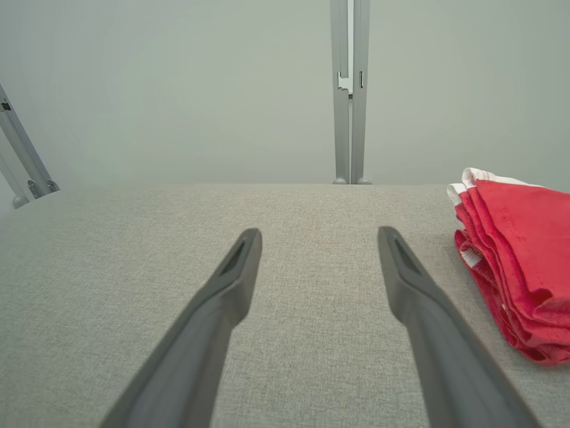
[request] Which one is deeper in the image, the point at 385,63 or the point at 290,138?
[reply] The point at 290,138
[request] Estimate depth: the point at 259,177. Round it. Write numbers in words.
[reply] Eighty-four centimetres
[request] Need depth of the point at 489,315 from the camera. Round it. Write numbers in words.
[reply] Twenty-four centimetres
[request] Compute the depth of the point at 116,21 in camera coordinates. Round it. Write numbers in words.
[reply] Seventy centimetres
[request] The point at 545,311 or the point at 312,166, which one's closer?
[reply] The point at 545,311
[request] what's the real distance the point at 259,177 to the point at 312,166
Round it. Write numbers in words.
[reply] Sixteen centimetres
